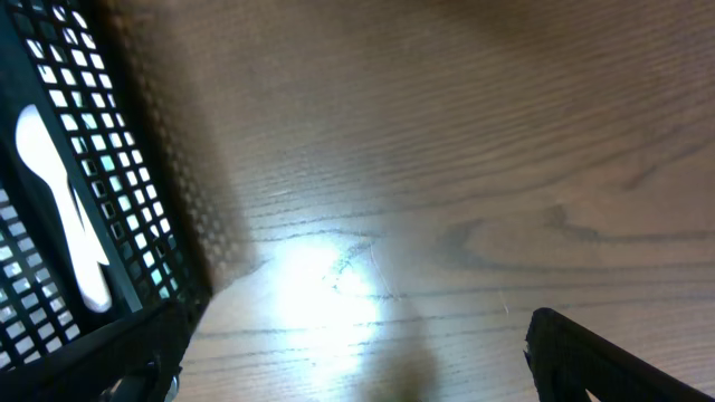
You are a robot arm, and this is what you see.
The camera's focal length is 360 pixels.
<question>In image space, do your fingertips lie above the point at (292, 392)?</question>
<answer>yes</answer>
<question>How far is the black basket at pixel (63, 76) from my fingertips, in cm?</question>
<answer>20.5 cm</answer>
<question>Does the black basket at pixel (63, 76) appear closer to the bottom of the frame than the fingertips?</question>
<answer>no</answer>
